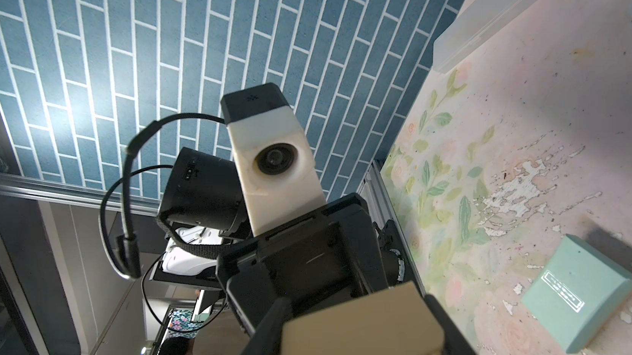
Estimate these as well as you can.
How far does the camera sit from the mint-green box at (582, 285)?

21.4 centimeters

